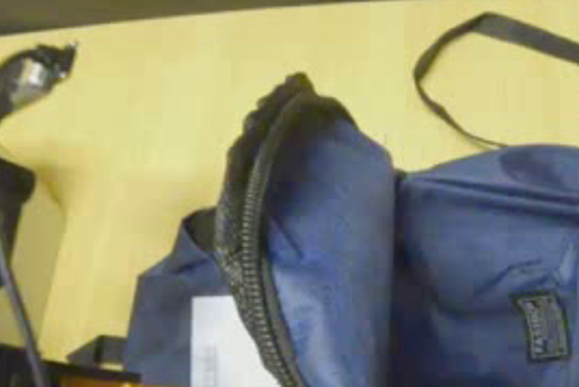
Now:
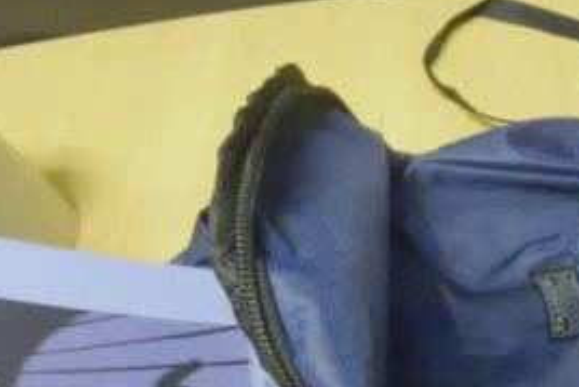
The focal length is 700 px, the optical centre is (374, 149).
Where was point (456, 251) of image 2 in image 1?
[445, 269]
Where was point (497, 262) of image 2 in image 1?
[483, 282]
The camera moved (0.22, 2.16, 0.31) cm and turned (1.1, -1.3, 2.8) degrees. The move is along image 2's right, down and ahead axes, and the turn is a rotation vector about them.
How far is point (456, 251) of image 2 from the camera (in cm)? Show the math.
Match in image 1: (445, 269)
Lens distortion: too large to triangulate
Estimated depth ≈ 41.1 cm
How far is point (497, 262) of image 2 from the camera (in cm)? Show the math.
Match in image 1: (483, 282)
Lens distortion: too large to triangulate
Estimated depth ≈ 40.9 cm
